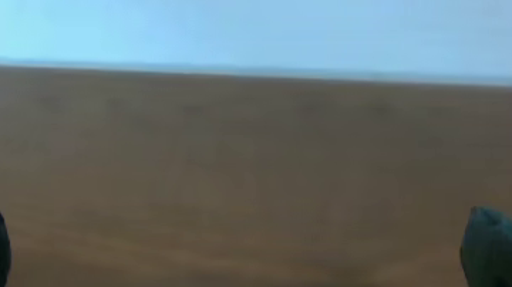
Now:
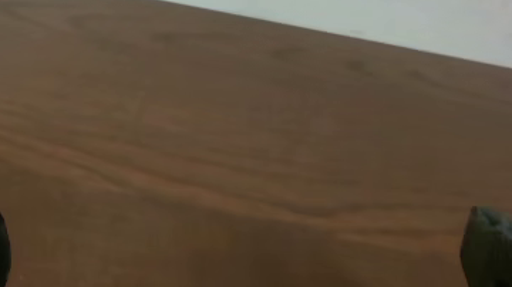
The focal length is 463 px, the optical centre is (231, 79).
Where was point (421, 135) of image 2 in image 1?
[454, 173]
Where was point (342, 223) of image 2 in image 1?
[383, 276]
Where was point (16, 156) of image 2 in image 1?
[73, 246]
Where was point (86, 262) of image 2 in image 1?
out of view
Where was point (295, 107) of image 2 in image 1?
[325, 161]
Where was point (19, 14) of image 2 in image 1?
[61, 105]
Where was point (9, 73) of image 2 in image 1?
[58, 164]
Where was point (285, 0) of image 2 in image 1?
[304, 54]
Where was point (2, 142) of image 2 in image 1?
[59, 233]
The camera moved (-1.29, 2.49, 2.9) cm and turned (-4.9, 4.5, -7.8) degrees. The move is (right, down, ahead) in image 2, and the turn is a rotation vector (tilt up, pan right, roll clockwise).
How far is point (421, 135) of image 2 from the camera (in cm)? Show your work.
Same point in image 1: (454, 173)
Lens distortion: small
Corrected for the turn = (454, 173) rotated by (4.9, -4.5, 7.8) degrees = (396, 156)
Parallax in x = 396 - 421 = -25 px
Pixels from centre = 396 - 231 = 165 px
Depth = (focal length * move right - pixels from centre * move ahead) / parallax = (463 * (-1.29) - 165 * 2.9) / (-25) = (-597.27 - 478.5) / (-25) = -1075.77 / (-25) = 43.0 cm
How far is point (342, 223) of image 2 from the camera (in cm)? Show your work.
Same point in image 1: (383, 276)
Lens distortion: small
Corrected for the turn = (383, 276) rotated by (4.9, -4.5, 7.8) degrees = (316, 243)
Parallax in x = 316 - 342 = -26 px
Pixels from centre = 316 - 231 = 85 px
Depth = (focal length * move right - pixels from centre * move ahead) / parallax = (463 * (-1.29) - 85 * 2.9) / (-26) = (-597.27 - 246.5) / (-26) = -843.77 / (-26) = 32.5 cm
